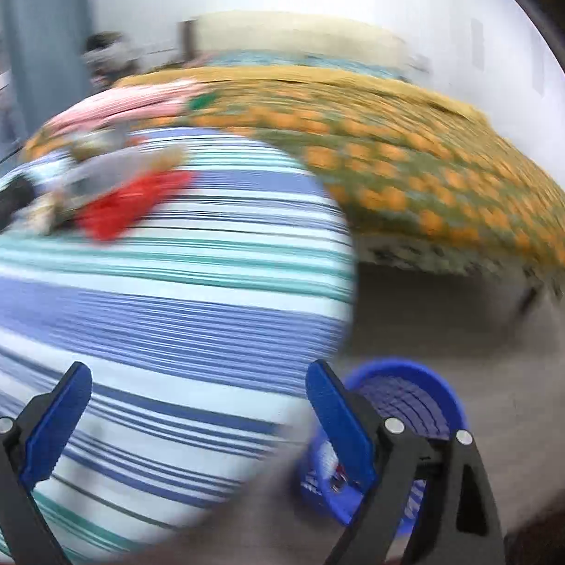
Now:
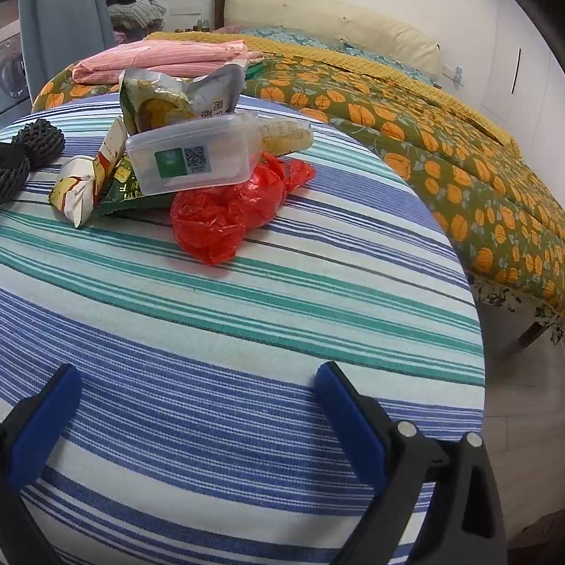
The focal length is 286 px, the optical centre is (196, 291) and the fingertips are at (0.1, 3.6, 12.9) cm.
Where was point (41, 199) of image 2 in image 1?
[23, 222]
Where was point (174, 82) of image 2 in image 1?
[101, 136]
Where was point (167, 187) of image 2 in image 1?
[84, 201]
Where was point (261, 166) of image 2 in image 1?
[139, 180]
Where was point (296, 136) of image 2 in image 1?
[170, 155]
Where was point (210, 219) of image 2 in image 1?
[104, 216]
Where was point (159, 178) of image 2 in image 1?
[79, 197]
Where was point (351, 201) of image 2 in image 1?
[229, 189]
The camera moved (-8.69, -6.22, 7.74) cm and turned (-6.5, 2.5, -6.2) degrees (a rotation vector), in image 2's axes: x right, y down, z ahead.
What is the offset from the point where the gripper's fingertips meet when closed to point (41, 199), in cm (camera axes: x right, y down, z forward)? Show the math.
Same point in image 1: (23, 222)
Lens distortion: too large to triangulate
Depth ≈ 19.5 cm
Right of the camera ≈ -12.3 cm
Down from the camera ≈ -7.3 cm
Offset = (right, down, depth) − fingertips = (-12.3, -7.3, 19.5) − (0.1, 3.6, 12.9) = (-12.4, -10.9, 6.6) cm
Is that point where the fingertips would close? no
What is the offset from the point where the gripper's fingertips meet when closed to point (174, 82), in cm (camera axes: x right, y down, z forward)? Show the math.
Same point in image 1: (101, 136)
Lens distortion: too large to triangulate
Depth ≈ 17.2 cm
Right of the camera ≈ -1.6 cm
Down from the camera ≈ -15.7 cm
Offset = (right, down, depth) − fingertips = (-1.6, -15.7, 17.2) − (0.1, 3.6, 12.9) = (-1.7, -19.3, 4.3) cm
Is that point where the fingertips would close? no
